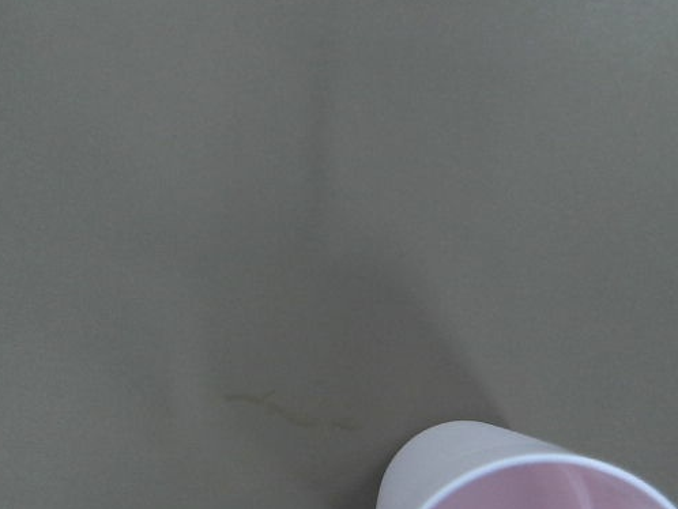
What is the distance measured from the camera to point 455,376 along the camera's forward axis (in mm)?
214

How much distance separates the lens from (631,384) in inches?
8.50

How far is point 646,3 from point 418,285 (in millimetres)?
128

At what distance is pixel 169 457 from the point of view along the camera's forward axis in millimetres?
210

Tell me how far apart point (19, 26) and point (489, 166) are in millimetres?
165

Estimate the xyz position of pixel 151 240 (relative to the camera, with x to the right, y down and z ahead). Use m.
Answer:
(-0.062, -0.005, 0.212)

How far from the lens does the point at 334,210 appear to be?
21.5cm

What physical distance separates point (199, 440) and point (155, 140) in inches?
3.97

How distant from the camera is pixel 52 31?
21.4 cm

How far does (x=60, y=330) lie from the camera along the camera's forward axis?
21.0 cm

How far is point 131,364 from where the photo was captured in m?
0.211

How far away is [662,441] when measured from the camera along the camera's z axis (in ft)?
0.707

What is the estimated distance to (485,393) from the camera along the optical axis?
0.703ft

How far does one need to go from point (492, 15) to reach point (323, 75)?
2.46 inches

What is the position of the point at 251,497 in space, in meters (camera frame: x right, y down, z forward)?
(-0.029, 0.081, 0.210)

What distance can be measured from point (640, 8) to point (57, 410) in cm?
24.2

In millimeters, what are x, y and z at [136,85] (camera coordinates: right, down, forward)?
(-68, -57, 214)

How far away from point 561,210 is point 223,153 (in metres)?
0.117
